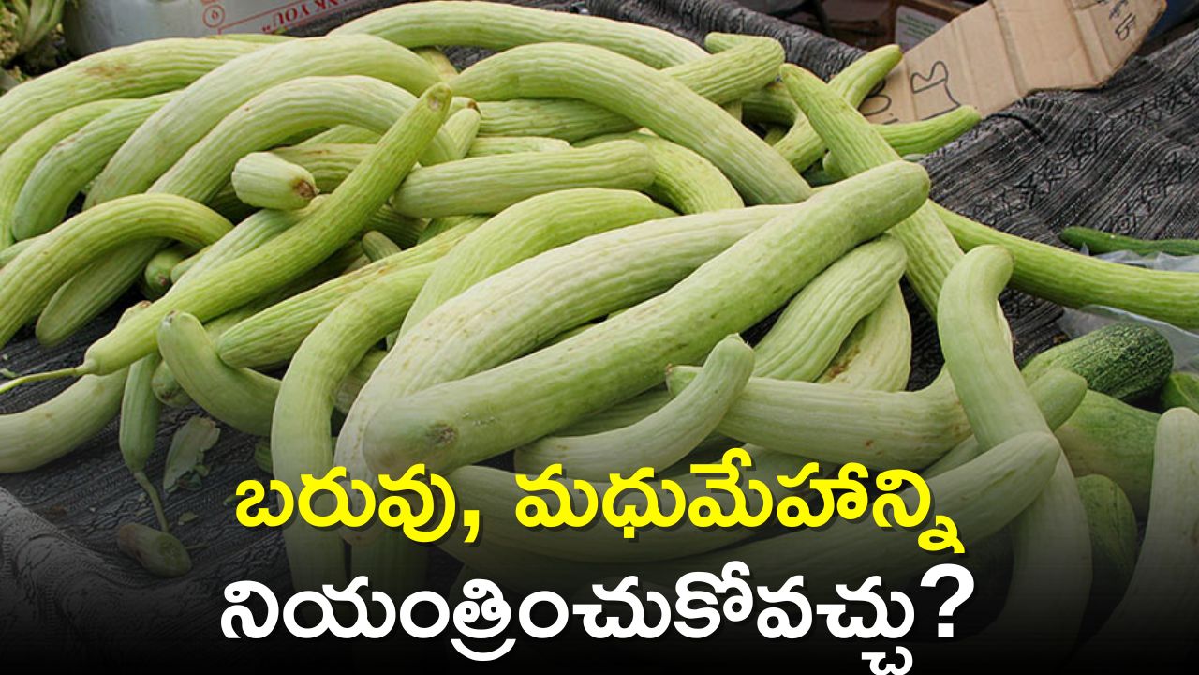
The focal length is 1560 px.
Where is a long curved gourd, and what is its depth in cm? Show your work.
Location: (818, 549)
Endpoints: (444, 549), (1043, 487)
Apparent size = sqrt((1043 - 444)**2 + (549 - 487)**2) = 602 px
True size ~ 32.3 cm
Depth = focal length * true size / apparent size = 1560 * 32.3 / 602 = 83.7 cm
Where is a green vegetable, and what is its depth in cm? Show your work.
Location: (630, 334)
Endpoints: (343, 454), (924, 190)
Apparent size = sqrt((924 - 343)**2 + (454 - 190)**2) = 638 px
True size ~ 36.8 cm
Depth = focal length * true size / apparent size = 1560 * 36.8 / 638 = 90.0 cm
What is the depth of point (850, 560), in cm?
83.1
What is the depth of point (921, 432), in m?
0.908
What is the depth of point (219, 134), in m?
1.161
